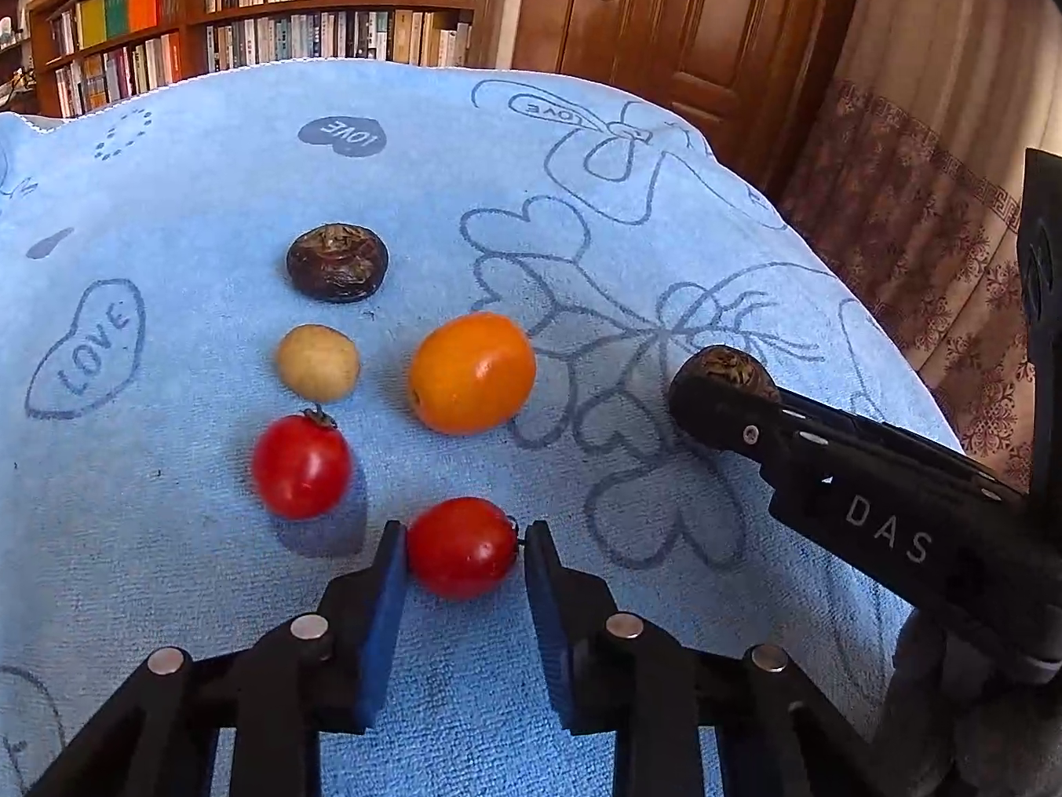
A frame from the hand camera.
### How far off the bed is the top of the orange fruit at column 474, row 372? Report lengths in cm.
~3.0 centimeters

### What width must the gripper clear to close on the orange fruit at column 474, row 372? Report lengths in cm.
~4.1 centimeters

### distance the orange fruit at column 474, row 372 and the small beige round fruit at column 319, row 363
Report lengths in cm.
~4.9 centimeters

